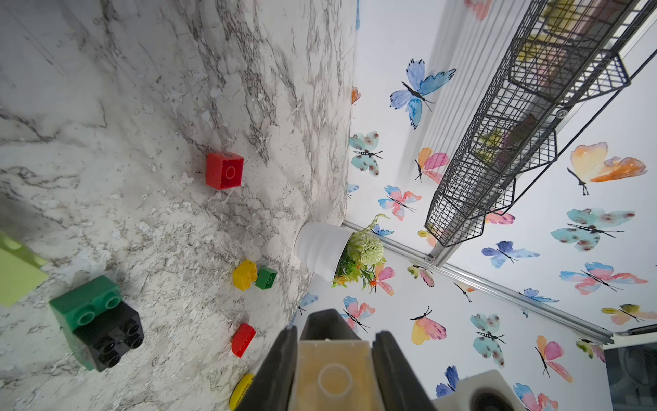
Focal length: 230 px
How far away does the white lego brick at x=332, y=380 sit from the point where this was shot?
That's 6.5 centimeters.
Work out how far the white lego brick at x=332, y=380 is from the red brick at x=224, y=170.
That's roughly 22.5 centimeters.
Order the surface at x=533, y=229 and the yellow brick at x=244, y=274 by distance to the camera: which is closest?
the yellow brick at x=244, y=274
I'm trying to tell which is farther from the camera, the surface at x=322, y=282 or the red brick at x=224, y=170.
The surface at x=322, y=282, it's more distant.
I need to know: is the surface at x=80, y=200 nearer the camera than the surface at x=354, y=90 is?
yes
